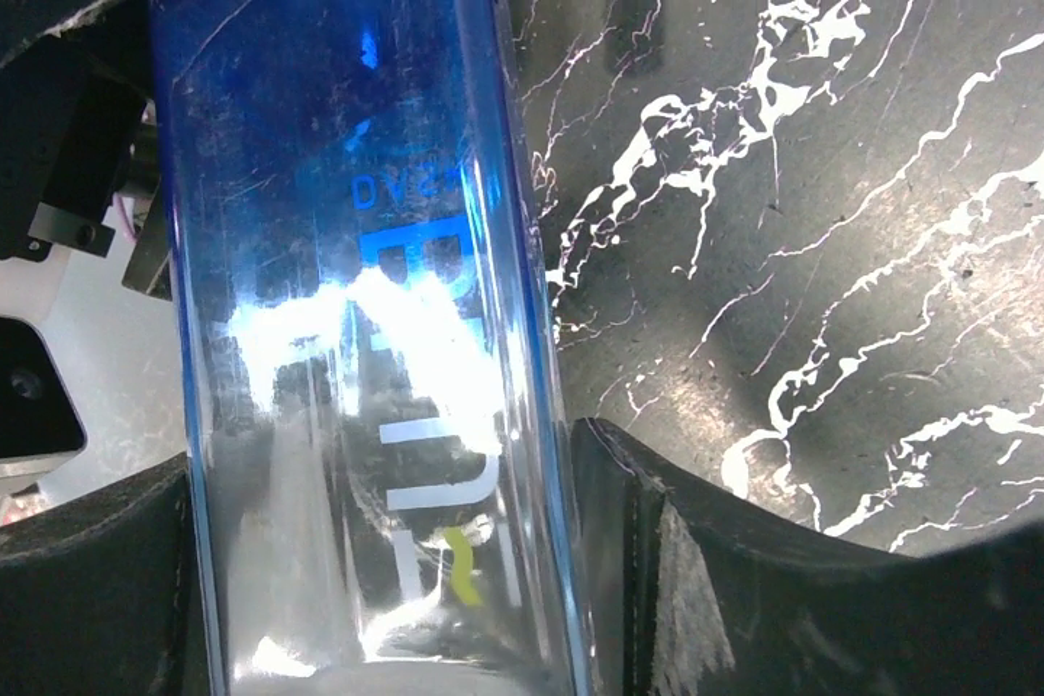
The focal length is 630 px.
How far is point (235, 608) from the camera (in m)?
0.105
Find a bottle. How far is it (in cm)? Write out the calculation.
Position in the image: (384, 521)
Edges: (185, 364), (547, 331)
Size in the image = √((547 - 185)² + (364 - 331)²) = 364 px
Real size ≈ 6.3 cm
Distance from the camera = focal length × real size / size in the image = 630 × 6.3 / 364 = 10.9 cm
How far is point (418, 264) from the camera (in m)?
0.104
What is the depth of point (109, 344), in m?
0.625
